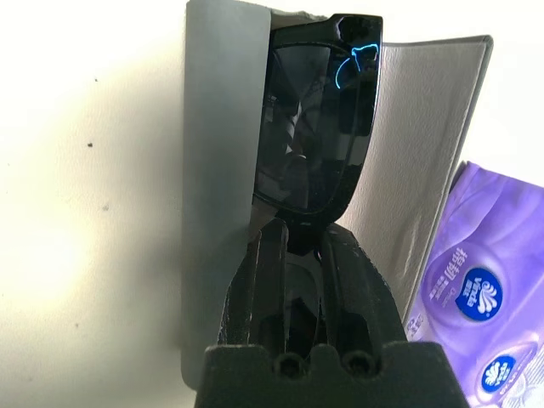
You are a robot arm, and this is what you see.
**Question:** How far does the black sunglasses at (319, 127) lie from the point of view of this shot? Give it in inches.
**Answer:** Looks like 4.4 inches.

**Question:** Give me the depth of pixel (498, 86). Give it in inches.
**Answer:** Pixel (498, 86) sits about 7.2 inches away.

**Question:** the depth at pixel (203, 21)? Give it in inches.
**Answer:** The depth is 4.2 inches.

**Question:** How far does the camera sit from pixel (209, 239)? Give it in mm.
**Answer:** Approximately 124 millimeters.

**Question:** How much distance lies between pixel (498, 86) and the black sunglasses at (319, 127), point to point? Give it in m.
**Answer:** roughly 0.136 meters

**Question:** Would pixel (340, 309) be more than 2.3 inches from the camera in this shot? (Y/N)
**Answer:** Y

